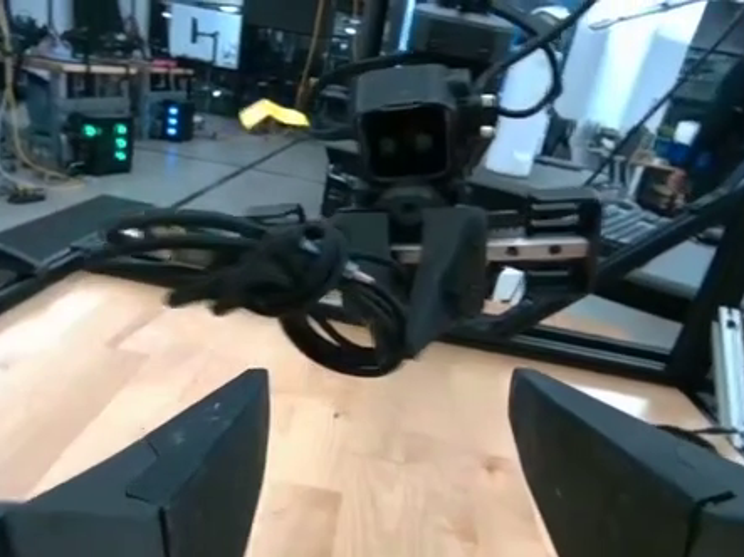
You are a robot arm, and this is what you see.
Question: I'm trying to aim at the knot at column 286, row 270 — tell me the sideways and up/down shift.
Answer: Slide 2.9 cm left and 0.1 cm up.

Question: Depth reading at the knot at column 286, row 270?
Answer: Somewhere near 19.7 cm.

